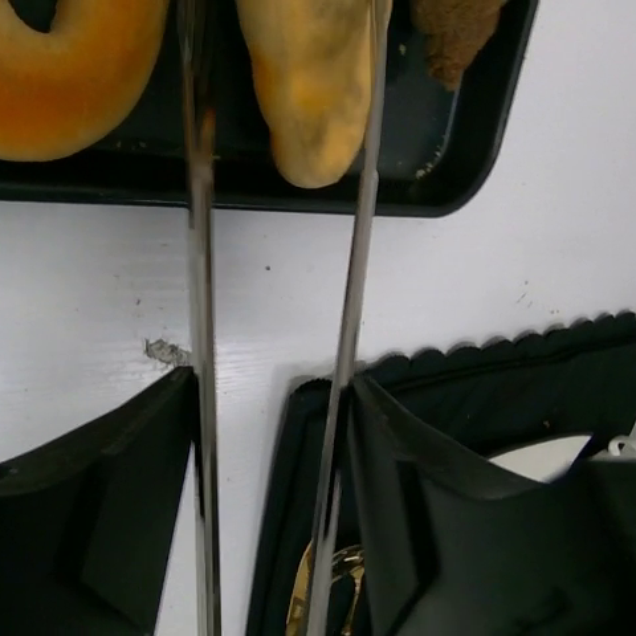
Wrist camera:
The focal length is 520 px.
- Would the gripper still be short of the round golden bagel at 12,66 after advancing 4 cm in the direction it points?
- yes
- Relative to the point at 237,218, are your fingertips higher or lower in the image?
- lower
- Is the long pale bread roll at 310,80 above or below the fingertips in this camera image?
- above
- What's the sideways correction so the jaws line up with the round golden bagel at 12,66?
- 6.7 cm left
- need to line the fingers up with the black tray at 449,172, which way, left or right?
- right
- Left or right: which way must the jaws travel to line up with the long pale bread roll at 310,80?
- right
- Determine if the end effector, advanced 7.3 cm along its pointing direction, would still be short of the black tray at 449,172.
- yes
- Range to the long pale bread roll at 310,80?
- 17.5 cm
